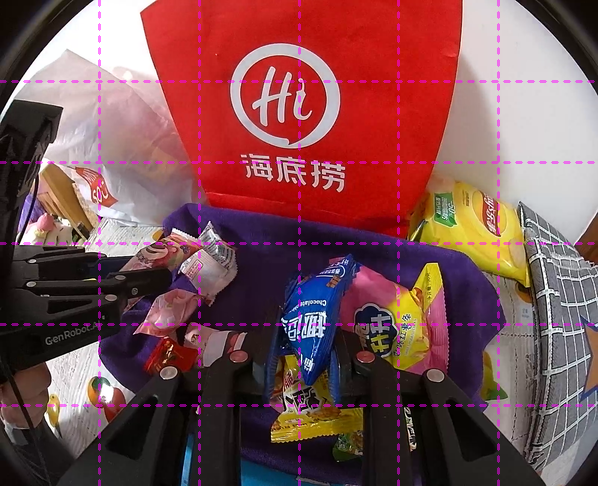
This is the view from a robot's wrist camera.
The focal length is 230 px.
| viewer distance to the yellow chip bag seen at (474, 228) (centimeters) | 20 |
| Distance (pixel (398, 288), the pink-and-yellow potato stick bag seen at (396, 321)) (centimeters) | 2 |
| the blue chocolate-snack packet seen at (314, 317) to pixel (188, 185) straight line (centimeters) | 25 |
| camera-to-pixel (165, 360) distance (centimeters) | 15 |
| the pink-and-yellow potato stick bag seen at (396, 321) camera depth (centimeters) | 13 |
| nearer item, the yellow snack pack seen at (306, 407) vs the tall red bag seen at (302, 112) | yellow snack pack |
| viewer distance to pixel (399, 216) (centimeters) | 18 |
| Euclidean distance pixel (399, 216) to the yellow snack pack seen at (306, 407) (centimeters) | 16 |
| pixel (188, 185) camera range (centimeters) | 26 |
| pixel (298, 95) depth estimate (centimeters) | 13 |
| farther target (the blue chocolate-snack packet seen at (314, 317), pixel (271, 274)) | pixel (271, 274) |
